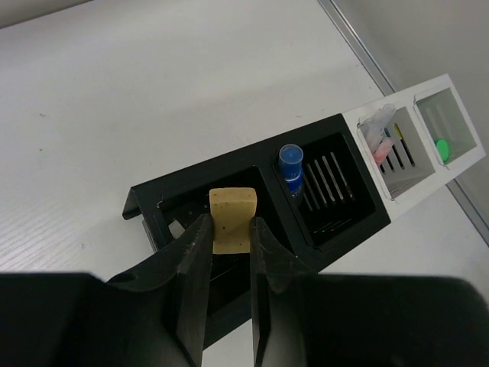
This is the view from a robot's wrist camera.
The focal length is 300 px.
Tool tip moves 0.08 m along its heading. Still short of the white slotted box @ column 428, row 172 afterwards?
yes

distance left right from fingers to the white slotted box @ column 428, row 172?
right 0.193 m

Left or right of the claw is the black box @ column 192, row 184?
left

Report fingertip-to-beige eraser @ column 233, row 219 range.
approx. 0.011 m

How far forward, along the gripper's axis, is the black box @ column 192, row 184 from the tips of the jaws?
approx. 0.040 m

